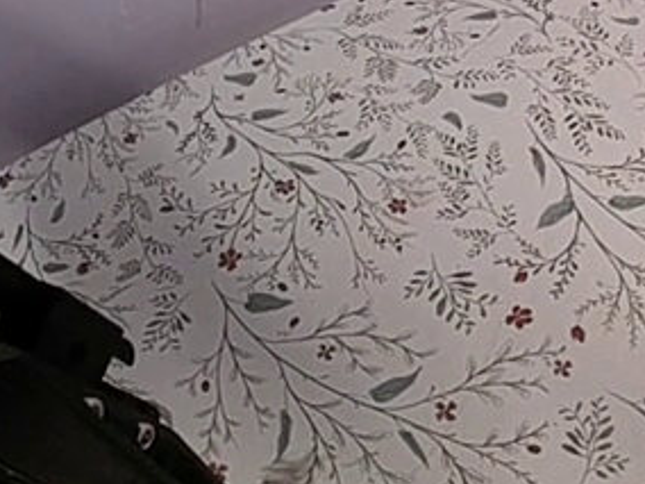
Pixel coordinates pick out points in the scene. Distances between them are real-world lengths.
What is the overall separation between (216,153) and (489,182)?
0.22m

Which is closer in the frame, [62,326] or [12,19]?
[62,326]

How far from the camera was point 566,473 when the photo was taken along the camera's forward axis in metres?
0.41

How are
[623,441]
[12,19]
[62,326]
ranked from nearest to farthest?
1. [62,326]
2. [623,441]
3. [12,19]

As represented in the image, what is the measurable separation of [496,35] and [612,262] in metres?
0.27

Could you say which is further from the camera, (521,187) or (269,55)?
(269,55)

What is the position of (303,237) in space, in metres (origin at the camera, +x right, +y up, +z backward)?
(-0.014, 0.003, -0.553)

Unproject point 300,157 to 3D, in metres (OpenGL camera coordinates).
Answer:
(-0.017, 0.066, -0.607)

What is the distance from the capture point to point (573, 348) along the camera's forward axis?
458 millimetres

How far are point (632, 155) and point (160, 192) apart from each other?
0.37 metres

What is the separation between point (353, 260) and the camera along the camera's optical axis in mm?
532

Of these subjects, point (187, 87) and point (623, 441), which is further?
point (187, 87)

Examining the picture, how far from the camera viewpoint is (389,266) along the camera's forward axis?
52.3 cm

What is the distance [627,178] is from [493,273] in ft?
0.43

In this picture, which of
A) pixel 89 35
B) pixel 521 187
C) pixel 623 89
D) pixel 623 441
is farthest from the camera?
pixel 89 35

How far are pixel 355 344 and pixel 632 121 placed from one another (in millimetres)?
284

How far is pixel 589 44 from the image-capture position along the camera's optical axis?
63.8 centimetres

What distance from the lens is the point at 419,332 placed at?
48.6 cm

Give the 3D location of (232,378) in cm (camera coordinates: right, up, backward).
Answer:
(-5.6, -8.7, -48.7)

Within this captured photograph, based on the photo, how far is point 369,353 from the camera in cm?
48.2

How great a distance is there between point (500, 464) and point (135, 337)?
25.7 centimetres

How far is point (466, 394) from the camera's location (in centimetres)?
45.2

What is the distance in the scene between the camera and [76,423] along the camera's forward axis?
4.97 inches
